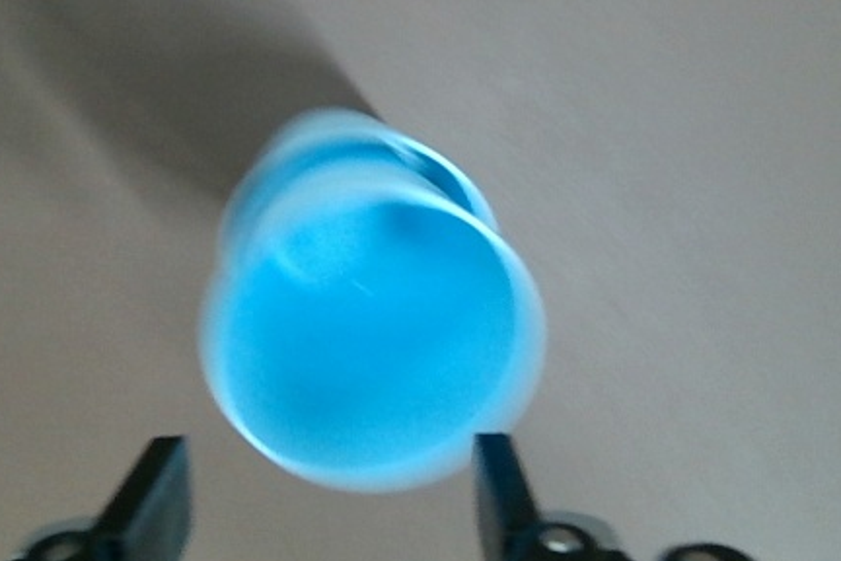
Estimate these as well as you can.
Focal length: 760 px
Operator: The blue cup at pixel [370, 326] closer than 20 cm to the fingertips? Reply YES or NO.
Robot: YES
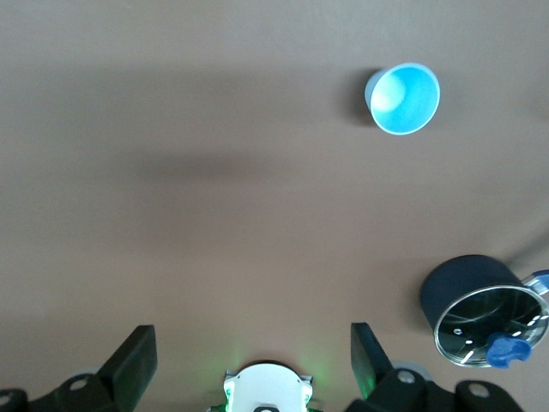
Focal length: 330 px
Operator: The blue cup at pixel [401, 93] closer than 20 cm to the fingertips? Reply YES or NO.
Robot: NO
